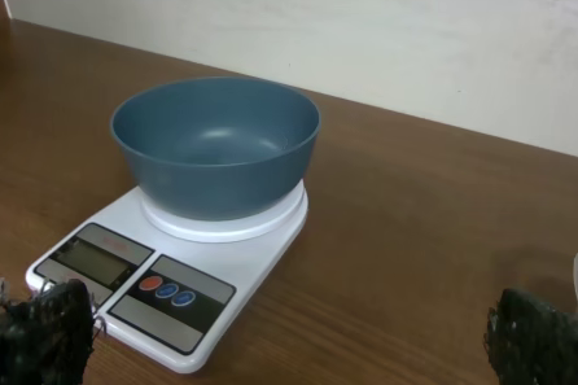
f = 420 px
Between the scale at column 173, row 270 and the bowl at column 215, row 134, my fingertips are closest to the scale.
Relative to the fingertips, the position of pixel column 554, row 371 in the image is lower.
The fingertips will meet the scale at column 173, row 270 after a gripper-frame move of 9.1 cm left, 13.4 cm down and 16.8 cm forward.
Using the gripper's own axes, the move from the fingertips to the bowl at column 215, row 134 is 8.4 cm left, 8.9 cm down and 32.0 cm forward.
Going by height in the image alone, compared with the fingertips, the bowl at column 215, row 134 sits higher.
